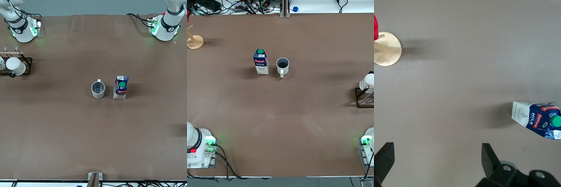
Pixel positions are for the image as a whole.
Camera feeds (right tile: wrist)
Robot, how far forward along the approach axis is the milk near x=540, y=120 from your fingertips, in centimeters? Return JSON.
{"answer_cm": 27.4}

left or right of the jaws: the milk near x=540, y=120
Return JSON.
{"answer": "right"}

